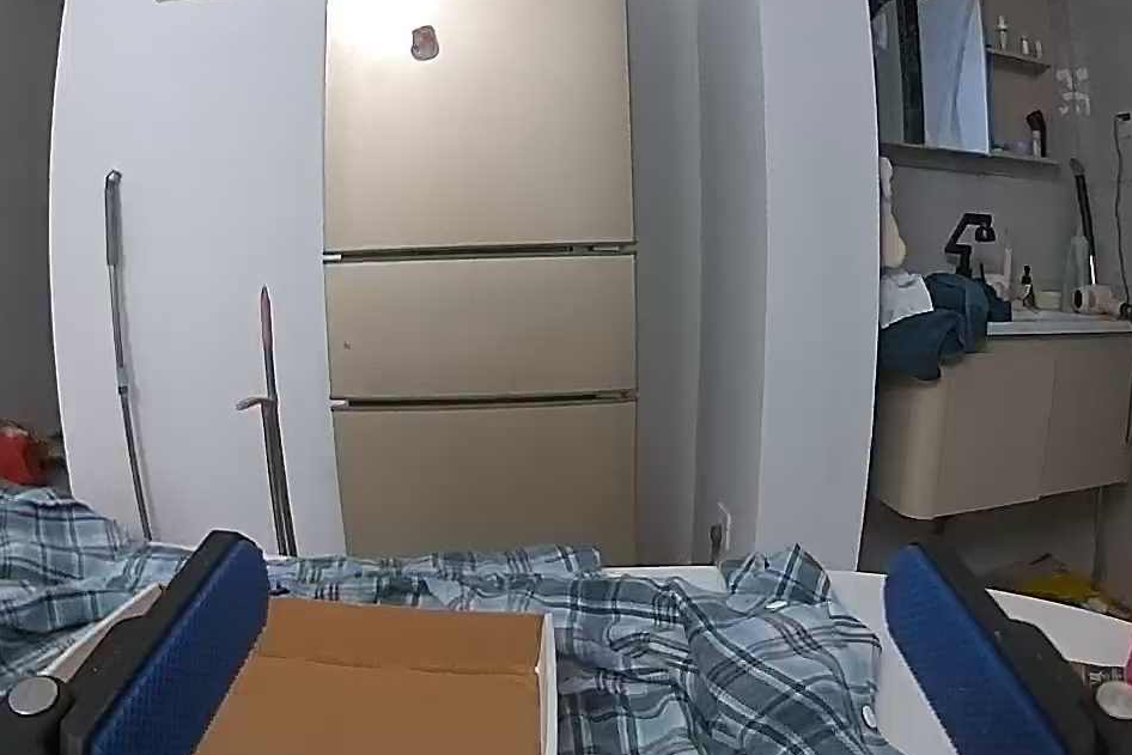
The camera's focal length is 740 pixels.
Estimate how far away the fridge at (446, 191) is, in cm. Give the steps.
True size ≈ 51.6 cm
Opposite edges: (325, 193), (631, 189)
Size in pixels = √((631 - 325)² + (193 - 189)²) = 306 px
Depth = focal length · true size / size in pixels = 740 · 51.6 / 306 = 124.8 cm
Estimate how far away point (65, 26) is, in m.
1.548
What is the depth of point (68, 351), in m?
1.637
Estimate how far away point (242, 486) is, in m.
1.712
